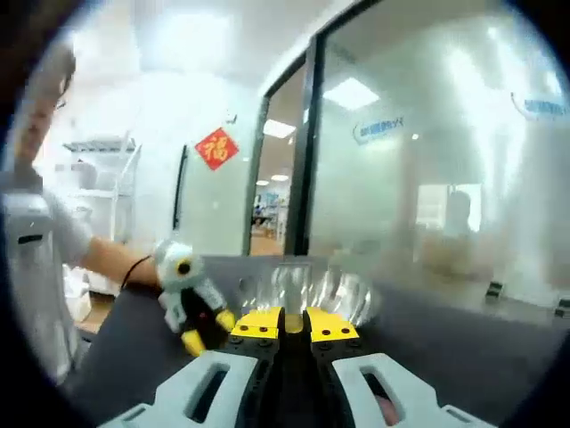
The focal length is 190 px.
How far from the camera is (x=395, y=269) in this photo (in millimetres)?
534

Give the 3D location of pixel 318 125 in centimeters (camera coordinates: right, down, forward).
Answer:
(13.5, -50.6, 92.6)

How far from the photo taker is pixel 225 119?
5.489ft

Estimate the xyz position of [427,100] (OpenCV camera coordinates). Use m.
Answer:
(0.436, -0.387, 0.406)

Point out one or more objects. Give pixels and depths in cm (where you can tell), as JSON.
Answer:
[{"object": "red paper sign", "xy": [216, 148], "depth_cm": 167.4}, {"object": "small yellowish candy", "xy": [293, 323]}, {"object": "bowl", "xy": [308, 291]}]

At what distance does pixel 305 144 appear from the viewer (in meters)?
0.945

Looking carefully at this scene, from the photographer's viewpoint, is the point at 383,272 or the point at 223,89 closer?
the point at 383,272

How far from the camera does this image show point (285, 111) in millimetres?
1616

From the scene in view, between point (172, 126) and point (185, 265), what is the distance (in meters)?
1.930

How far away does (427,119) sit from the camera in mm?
419

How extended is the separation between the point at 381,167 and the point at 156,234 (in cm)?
195.6

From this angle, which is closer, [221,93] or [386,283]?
[386,283]

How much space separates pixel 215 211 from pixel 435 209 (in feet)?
5.717

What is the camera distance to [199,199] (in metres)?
1.657

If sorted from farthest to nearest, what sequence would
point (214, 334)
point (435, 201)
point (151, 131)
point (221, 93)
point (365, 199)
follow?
point (221, 93), point (151, 131), point (365, 199), point (435, 201), point (214, 334)

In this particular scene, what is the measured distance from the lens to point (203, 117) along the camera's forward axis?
1.582 meters

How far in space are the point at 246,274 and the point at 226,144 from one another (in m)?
1.579

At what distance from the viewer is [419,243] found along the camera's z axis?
1.538 feet
